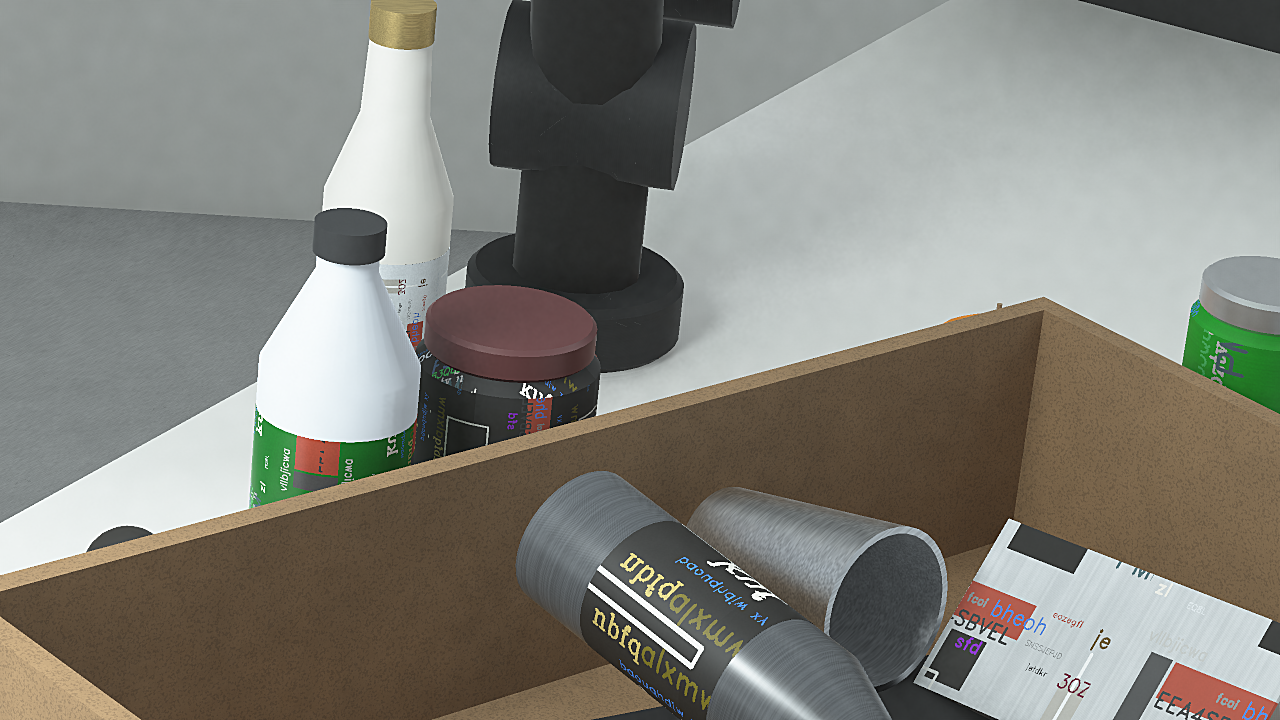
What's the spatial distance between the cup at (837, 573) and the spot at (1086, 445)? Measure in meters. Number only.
0.27

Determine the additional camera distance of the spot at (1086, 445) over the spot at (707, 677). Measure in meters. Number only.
0.36

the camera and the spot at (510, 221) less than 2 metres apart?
no

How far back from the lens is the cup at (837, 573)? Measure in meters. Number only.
1.76

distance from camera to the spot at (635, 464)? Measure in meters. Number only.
1.85

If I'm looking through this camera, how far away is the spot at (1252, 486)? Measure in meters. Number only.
1.92

